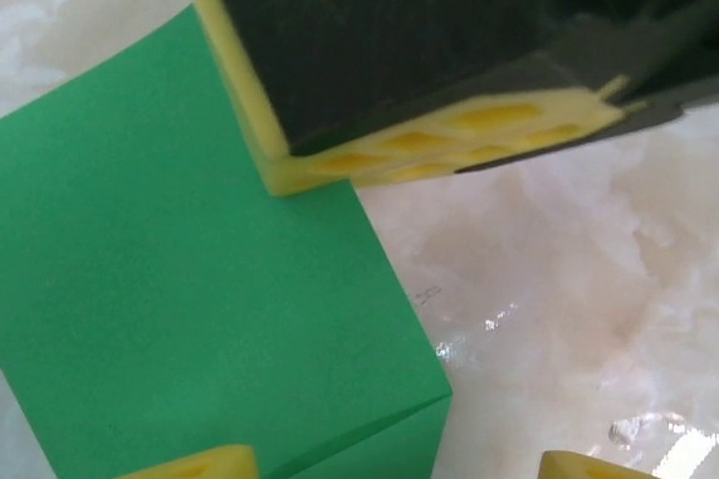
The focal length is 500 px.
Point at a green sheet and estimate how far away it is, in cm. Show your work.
Pixel: (189, 312)
Edges: (37, 433), (381, 251)
Apparent size = sqrt((381 - 37)**2 + (433 - 251)**2) = 389 px
Actual size ~ 8.0 cm
Distance = focal length * actual size / apparent size = 500 * 8.0 / 389 = 10.3 cm
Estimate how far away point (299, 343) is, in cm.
9.7
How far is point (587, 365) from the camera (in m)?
0.147
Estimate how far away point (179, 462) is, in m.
0.082
